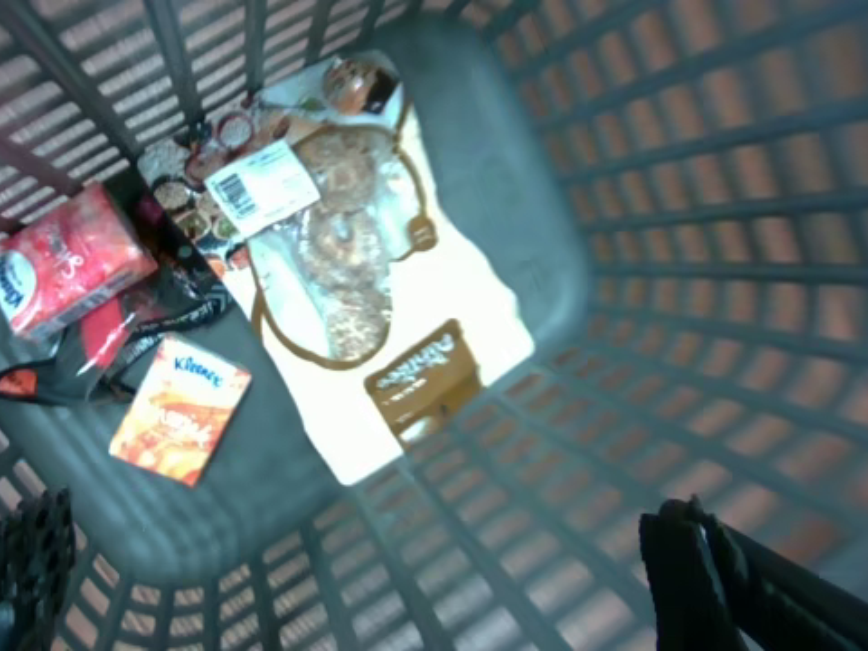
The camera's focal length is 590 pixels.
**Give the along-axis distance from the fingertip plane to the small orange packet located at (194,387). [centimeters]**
About 20.2 centimeters

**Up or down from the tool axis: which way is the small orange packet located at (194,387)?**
Down

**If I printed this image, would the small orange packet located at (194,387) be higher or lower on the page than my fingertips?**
Higher

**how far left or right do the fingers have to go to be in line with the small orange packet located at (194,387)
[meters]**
Left by 0.089 meters

